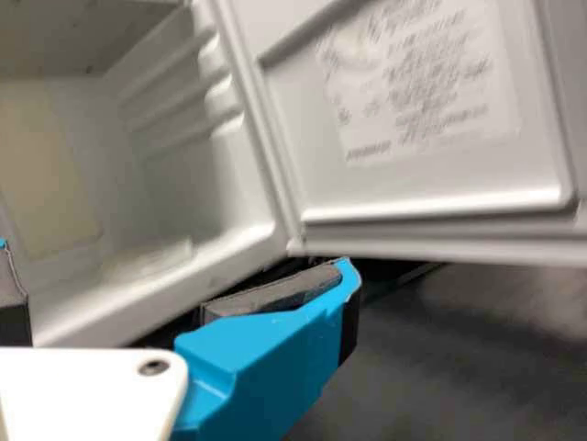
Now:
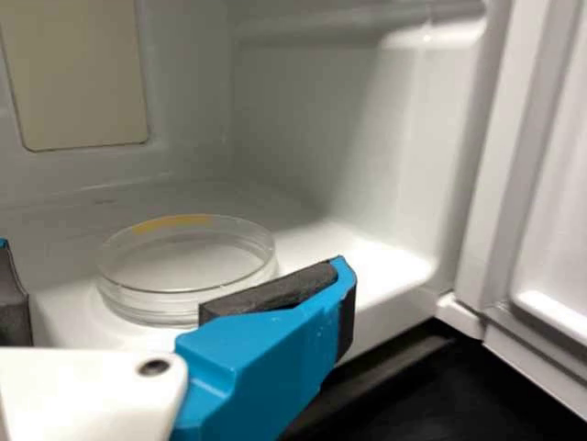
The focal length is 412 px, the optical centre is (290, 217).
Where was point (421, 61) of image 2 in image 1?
[228, 139]
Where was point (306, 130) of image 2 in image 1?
[196, 193]
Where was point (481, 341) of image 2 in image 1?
[306, 254]
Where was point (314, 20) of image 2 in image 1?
[179, 136]
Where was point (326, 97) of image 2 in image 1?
[198, 171]
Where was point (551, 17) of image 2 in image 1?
[260, 107]
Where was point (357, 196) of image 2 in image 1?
[231, 214]
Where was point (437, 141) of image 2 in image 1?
[248, 170]
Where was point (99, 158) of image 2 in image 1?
[74, 255]
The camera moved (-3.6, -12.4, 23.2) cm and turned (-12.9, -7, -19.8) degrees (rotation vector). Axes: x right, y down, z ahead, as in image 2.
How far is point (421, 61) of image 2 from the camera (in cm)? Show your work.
In image 1: (228, 139)
Lens distortion: small
Without the rotation = (228, 139) rotated by (12.9, 7, 19.8) degrees = (324, 30)
Parallax in x = 324 - 421 = -97 px
Pixels from centre = 324 - 290 = 34 px
Depth = (focal length * move right - pixels from centre * move ahead) / parallax = (412 * (-3.6) - 34 * 23.2) / (-97) = (-1483.2 - 788.8) / (-97) = -2272 / (-97) = 23.4 cm
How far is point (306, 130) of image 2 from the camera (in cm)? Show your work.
In image 1: (196, 193)
Lens distortion: small
Without the rotation = (196, 193) rotated by (12.9, 7, 19.8) degrees = (274, 77)
Parallax in y = 77 - 130 = -53 px
Pixels from centre = 77 - 217 = -140 px
Depth = (focal length * move down - pixels from centre * move ahead) / parallax = (412 * (-12.4) - (-140) * 23.2) / (-53) = (-5108.8 - (-3248)) / (-53) = -1860.8 / (-53) = 35.1 cm
